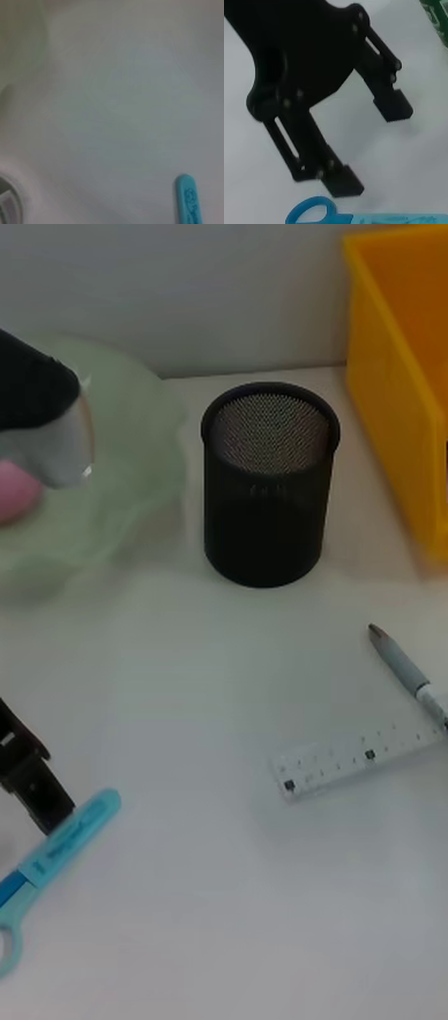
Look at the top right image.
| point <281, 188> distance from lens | 19.5 in |
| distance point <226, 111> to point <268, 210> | 6.1 in |
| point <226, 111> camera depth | 24.2 in |
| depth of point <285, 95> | 14.1 in |
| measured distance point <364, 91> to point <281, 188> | 3.8 in |
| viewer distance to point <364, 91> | 20.9 in |
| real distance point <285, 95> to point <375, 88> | 3.7 in |
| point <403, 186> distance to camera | 17.1 in |
